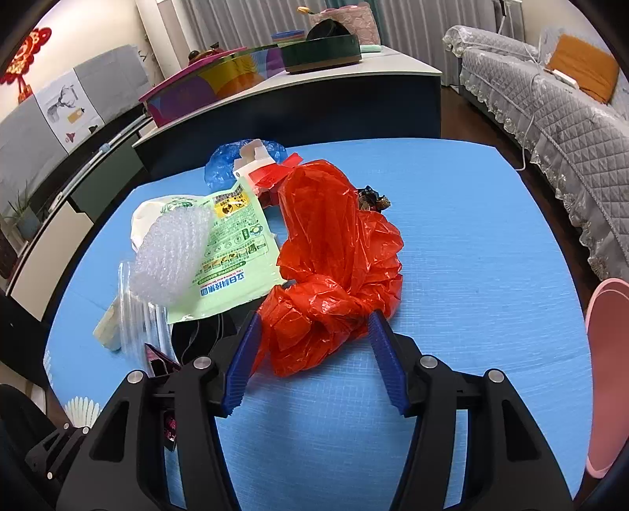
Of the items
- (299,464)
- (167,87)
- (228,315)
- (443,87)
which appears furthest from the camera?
(443,87)

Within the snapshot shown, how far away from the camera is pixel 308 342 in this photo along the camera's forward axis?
12.3cm

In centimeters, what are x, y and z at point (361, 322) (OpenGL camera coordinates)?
(2.5, -3.4, -12.3)

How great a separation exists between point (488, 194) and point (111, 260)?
515 millimetres

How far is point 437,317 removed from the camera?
0.142 metres

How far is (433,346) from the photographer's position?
0.131m

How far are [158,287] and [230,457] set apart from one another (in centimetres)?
12.5

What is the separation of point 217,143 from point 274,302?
14.07 inches

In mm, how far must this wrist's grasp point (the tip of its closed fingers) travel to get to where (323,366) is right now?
34

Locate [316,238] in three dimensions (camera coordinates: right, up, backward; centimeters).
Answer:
(0.1, 0.9, -11.6)

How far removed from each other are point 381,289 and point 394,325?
4.1 cm

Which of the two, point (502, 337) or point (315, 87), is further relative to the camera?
point (315, 87)

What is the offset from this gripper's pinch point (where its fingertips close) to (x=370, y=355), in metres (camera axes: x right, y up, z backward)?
(0.034, -0.024, -0.010)

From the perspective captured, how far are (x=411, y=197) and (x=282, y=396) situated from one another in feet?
0.665

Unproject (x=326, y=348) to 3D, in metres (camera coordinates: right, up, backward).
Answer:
(0.006, -0.049, -0.124)

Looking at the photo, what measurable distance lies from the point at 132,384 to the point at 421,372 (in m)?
0.101

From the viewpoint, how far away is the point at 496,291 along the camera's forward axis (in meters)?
0.139

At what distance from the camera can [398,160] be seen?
0.260m

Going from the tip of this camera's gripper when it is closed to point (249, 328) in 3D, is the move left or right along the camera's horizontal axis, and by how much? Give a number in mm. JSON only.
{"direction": "left", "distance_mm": 30}

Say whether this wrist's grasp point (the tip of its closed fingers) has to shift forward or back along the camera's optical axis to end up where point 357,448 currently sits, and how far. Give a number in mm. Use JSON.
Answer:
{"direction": "back", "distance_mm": 25}

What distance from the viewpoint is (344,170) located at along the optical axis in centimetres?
26.8

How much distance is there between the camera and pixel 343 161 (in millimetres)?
280

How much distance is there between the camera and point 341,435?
111 millimetres

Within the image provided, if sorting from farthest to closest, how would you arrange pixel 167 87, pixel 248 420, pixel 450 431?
pixel 167 87 → pixel 248 420 → pixel 450 431

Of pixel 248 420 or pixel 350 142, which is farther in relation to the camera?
pixel 350 142

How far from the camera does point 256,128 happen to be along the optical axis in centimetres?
33.0

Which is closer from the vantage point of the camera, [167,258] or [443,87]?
[167,258]
